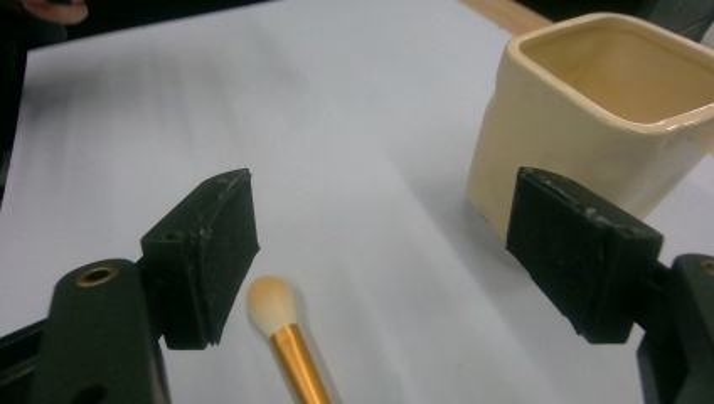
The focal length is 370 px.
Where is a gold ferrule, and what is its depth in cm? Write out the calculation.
Pixel: (288, 340)
Opposite edges: (286, 373), (313, 361)
Size in the image = √((313 - 286)² + (373 - 361)²) = 30 px
Real size ≈ 1.4 cm
Depth = focal length × real size / size in the image = 370 × 1.4 / 30 = 17.3 cm
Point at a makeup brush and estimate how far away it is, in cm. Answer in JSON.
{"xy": [271, 307], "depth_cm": 19.5}
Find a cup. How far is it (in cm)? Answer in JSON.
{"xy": [598, 116], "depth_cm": 13.9}
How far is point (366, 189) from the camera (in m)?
0.266
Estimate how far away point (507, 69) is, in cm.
17.3
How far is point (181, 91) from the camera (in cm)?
35.6
